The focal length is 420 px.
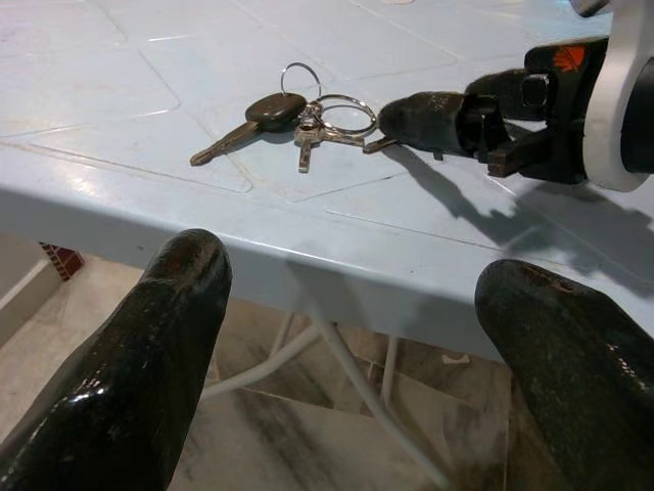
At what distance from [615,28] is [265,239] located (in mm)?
156

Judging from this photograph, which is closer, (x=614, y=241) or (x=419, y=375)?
(x=614, y=241)

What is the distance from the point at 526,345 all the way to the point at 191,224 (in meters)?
0.155

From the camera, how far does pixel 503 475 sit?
0.810m

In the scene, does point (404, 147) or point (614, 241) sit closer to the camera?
point (614, 241)

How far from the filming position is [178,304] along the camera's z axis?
6.9 cm

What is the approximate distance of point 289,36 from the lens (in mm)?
349

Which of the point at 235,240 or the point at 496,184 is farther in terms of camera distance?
the point at 496,184

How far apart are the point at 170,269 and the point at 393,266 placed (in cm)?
11.7

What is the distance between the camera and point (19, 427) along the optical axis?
0.177 ft

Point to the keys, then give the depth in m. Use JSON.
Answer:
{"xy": [308, 119], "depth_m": 0.247}

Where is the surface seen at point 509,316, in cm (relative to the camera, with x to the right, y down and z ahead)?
(3.8, 1.6, 8.8)

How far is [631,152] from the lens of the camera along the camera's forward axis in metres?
0.155

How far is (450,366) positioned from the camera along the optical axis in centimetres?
92.3

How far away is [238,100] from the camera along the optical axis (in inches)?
10.68

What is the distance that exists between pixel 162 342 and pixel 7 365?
1.080 m

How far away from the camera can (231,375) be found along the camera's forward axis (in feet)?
2.919

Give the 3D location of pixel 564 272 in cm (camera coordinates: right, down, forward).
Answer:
(10.3, 1.3, 18.1)
